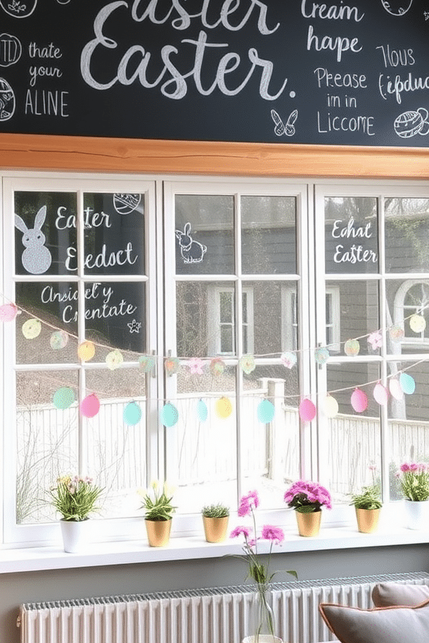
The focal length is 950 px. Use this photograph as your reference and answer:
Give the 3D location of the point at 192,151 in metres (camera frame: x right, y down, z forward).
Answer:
(-0.08, -0.62, 3.47)

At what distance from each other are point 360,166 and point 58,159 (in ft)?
3.83

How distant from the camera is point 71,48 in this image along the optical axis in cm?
337

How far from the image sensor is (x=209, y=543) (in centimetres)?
353

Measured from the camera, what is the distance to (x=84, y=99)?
3.39m

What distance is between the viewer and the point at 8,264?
338 centimetres

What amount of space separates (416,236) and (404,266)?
13 centimetres

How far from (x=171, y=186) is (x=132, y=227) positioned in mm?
212

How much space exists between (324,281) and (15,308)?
1.22 meters

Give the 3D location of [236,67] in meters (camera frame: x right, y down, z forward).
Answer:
(0.08, -0.95, 3.56)

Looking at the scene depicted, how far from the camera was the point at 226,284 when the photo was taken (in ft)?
12.0

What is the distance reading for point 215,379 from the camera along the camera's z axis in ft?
11.9

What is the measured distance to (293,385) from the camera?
3.74 m

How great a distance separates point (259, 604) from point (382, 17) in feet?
7.50

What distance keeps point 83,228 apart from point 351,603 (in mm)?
1711

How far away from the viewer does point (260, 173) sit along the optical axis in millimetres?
3561

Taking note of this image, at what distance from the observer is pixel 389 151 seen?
12.1ft

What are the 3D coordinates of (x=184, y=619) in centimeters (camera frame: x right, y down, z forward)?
(-11, 106, 342)
